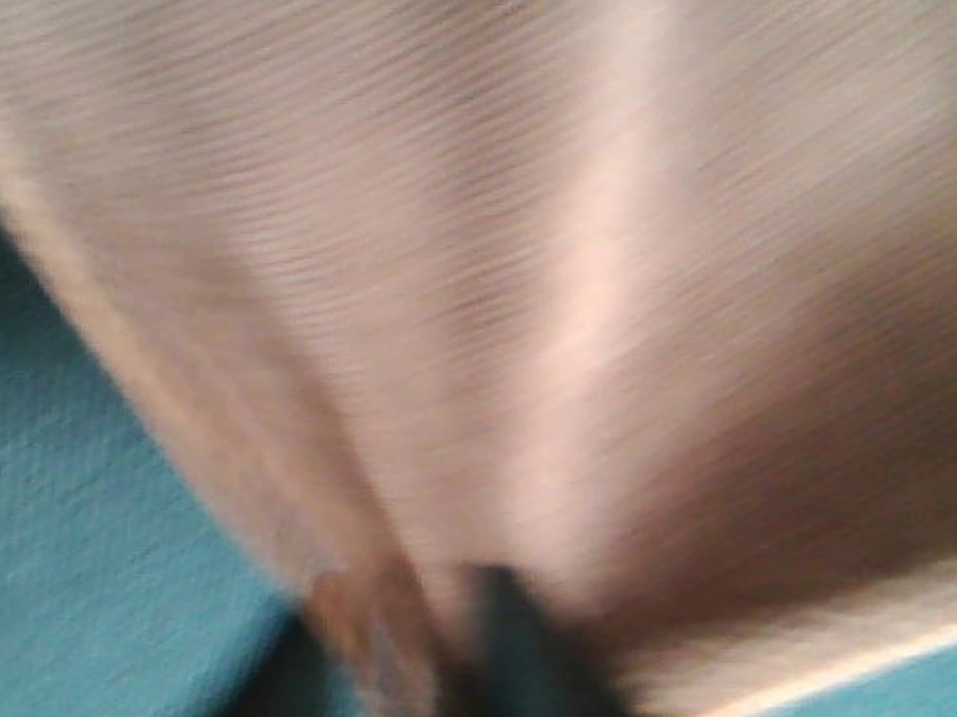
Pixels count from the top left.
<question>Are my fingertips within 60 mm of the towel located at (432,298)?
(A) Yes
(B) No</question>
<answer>A</answer>
